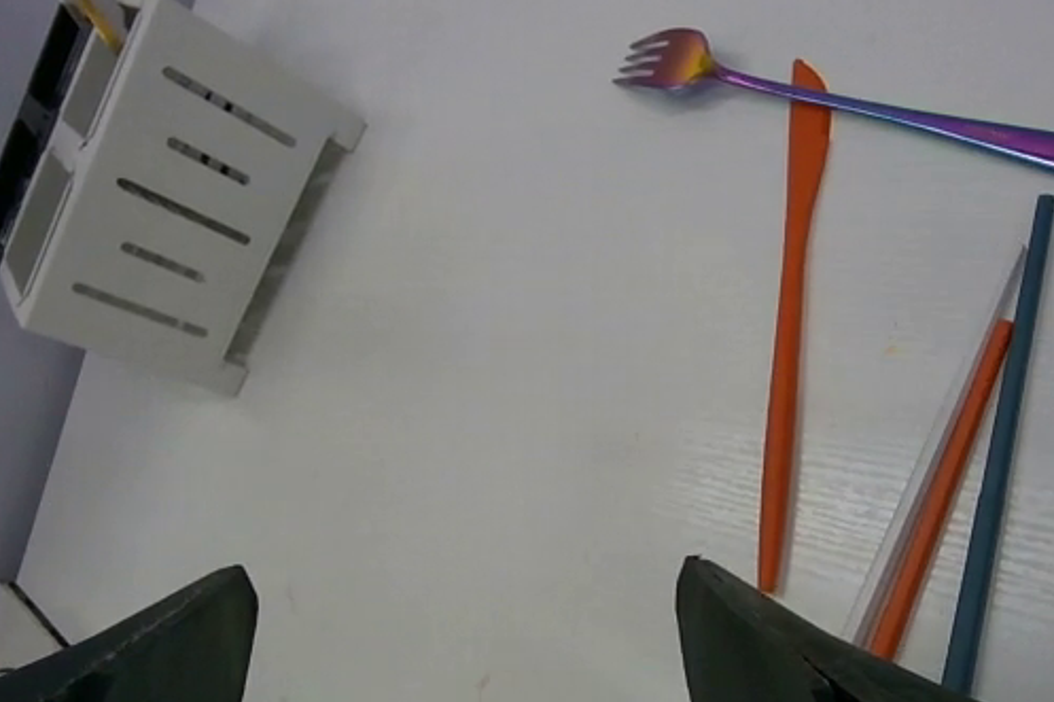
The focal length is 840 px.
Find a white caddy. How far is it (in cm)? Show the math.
Pixel: (174, 189)
Edge pixels: (44, 336), (196, 18)
Size in pixels = sqrt((196 - 44)^2 + (336 - 18)^2) = 352 px
Real size: about 18.3 cm
Distance = focal length * real size / size in pixels = 840 * 18.3 / 352 = 43.7 cm
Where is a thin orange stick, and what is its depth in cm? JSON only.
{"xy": [944, 490], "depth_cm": 22.7}
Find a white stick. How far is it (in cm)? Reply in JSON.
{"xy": [957, 395], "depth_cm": 23.3}
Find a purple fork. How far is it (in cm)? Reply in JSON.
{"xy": [870, 115], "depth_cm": 26.8}
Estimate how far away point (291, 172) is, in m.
0.481
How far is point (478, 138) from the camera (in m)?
0.414
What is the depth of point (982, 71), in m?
0.248
